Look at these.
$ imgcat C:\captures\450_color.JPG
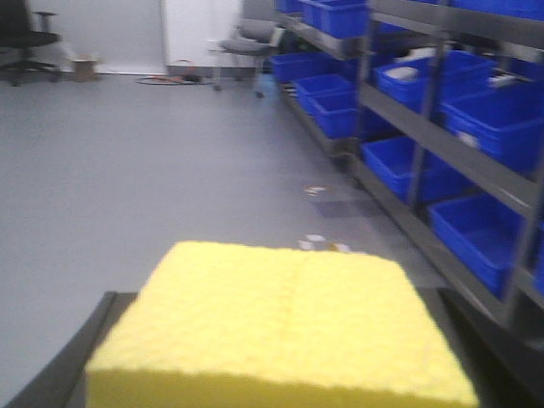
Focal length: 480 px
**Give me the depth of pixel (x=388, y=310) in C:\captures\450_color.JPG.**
0.1 metres.

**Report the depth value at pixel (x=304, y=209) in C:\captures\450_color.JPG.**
2.2 metres.

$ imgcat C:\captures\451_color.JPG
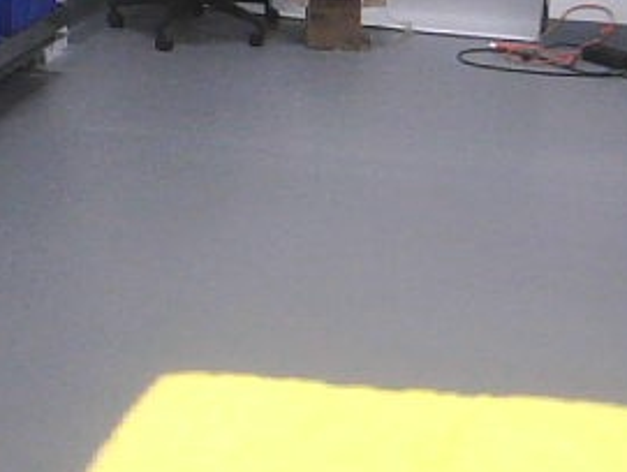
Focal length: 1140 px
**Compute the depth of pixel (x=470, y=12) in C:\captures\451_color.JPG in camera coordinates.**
4.3 metres.

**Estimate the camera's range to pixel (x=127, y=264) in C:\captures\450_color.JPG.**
1.8 metres.

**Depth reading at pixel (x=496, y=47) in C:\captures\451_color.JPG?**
4.1 metres.

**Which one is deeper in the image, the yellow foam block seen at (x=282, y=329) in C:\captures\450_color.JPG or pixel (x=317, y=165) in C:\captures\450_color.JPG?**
Pixel (x=317, y=165) in C:\captures\450_color.JPG.

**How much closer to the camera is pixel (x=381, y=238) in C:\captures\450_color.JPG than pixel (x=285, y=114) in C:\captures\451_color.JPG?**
1.4 metres.

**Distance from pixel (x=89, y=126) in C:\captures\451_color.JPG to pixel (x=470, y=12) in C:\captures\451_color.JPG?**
1.7 metres.

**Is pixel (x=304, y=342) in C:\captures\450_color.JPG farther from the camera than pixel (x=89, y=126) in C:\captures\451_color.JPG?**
No.

